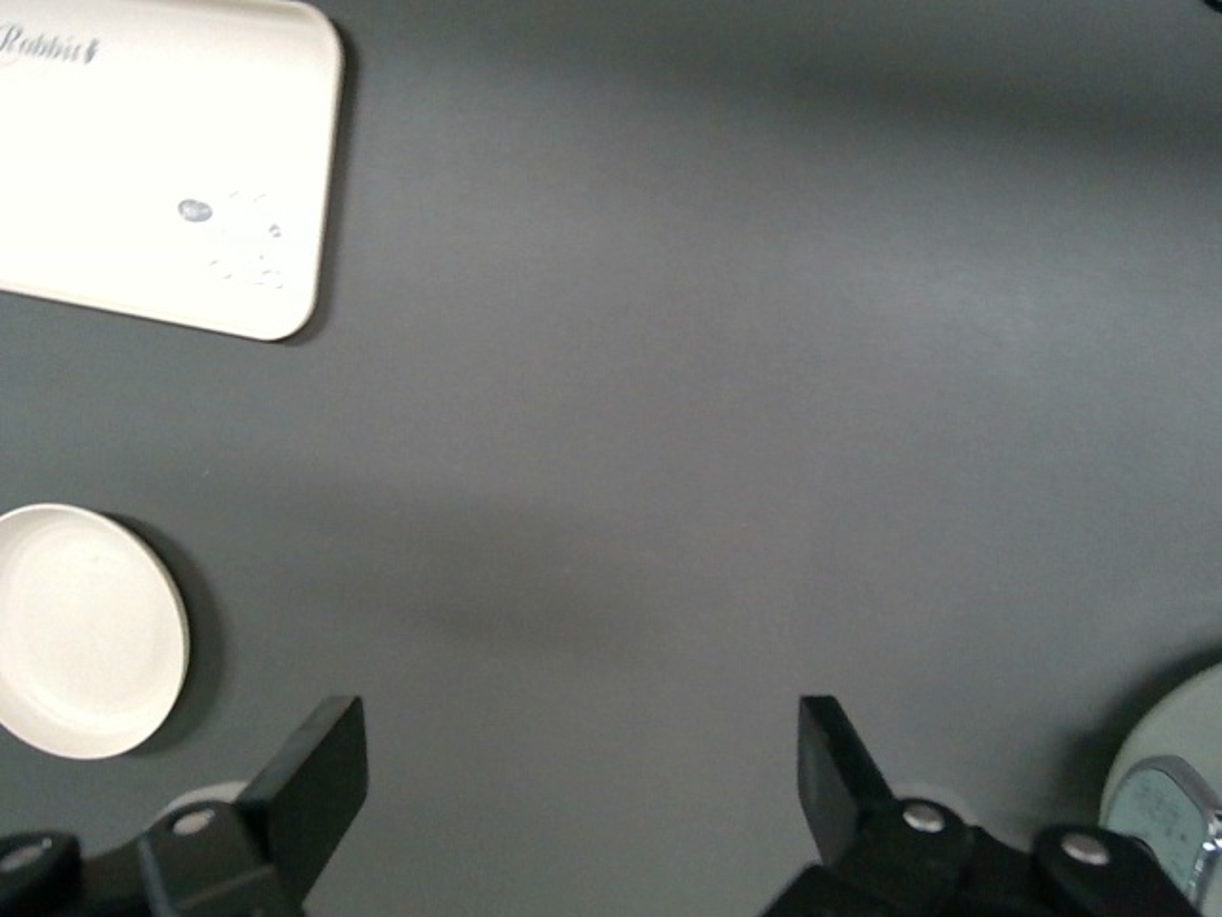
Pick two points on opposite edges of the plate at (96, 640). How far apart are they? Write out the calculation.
True size ≈ 19.5 cm
Edges: (94, 514), (94, 757)
Apparent size = 757 - 514 = 243 px
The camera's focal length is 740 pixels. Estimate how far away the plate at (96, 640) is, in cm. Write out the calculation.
Depth = focal length × true size / apparent size = 740 × 19.5 / 243 = 59.4 cm
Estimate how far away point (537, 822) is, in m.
0.546
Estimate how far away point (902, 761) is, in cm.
49.7
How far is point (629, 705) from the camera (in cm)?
52.3
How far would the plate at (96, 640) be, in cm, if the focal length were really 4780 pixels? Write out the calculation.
Depth = focal length × true size / apparent size = 4780 × 19.5 / 243 = 383.6 cm
